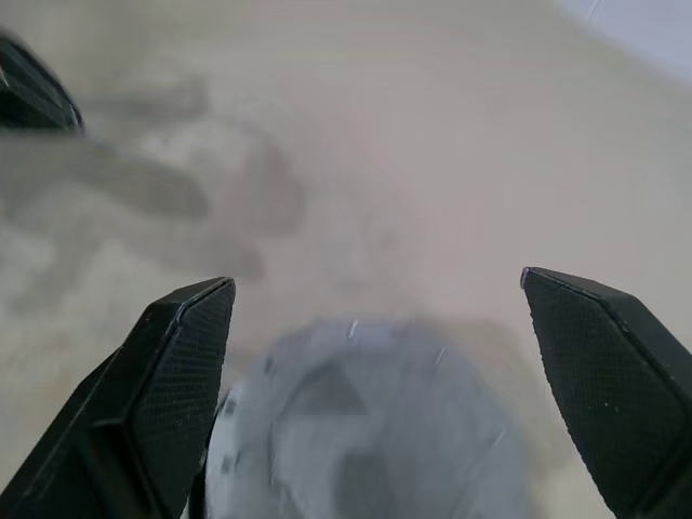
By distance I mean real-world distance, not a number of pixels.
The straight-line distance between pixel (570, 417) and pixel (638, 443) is 0.7 inches.
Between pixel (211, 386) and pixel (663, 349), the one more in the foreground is pixel (663, 349).
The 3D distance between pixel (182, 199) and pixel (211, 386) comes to 6.3 inches.
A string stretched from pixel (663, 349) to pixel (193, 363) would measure 3.1 inches.
